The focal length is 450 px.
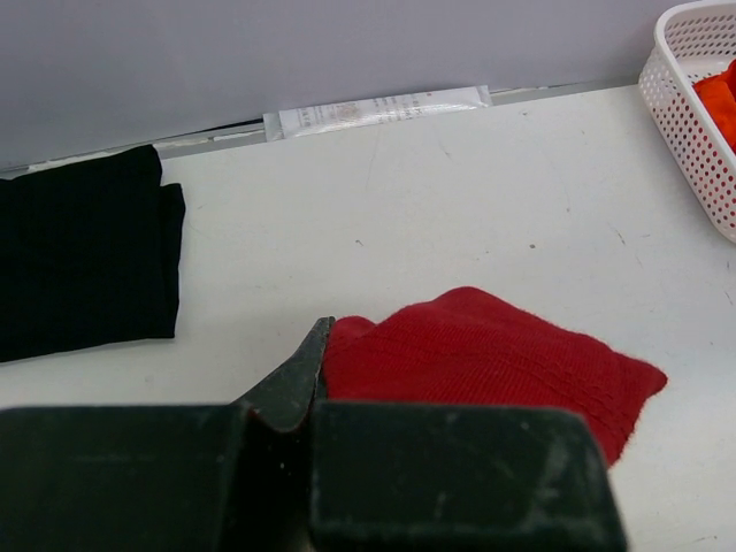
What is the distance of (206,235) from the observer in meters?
0.531

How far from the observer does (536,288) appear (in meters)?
0.513

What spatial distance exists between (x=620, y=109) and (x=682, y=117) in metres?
0.087

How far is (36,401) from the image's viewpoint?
1.488 ft

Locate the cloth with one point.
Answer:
(495,350)

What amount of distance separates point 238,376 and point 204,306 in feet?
0.292

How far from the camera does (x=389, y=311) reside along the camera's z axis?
0.498m

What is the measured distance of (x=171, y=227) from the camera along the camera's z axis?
519mm

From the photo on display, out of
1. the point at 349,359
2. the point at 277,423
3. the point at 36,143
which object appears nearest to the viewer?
the point at 277,423

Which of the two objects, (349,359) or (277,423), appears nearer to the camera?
(277,423)

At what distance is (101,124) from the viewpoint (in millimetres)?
564

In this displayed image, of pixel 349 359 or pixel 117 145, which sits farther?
pixel 117 145

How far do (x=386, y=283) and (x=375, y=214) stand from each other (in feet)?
0.299

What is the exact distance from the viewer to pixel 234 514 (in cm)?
4.2

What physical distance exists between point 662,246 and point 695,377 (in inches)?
6.19

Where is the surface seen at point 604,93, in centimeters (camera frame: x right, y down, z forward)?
(34.7, -26.4, 63.3)

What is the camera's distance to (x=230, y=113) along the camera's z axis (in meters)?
0.600

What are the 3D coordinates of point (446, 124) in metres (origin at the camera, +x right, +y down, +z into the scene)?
(0.117, -0.209, 0.604)
